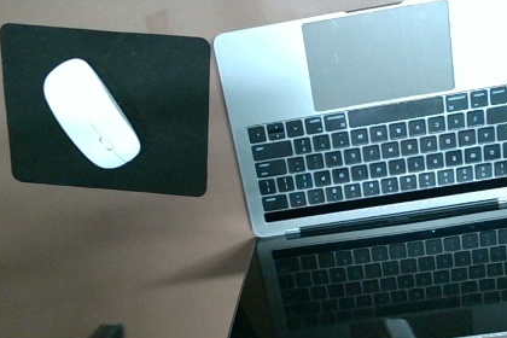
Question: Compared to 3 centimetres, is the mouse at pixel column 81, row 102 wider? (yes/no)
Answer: yes

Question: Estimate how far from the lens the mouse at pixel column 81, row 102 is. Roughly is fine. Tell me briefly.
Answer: Somewhere near 44 centimetres.

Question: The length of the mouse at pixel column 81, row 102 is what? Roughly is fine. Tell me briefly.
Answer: Around 11 centimetres, longest side.

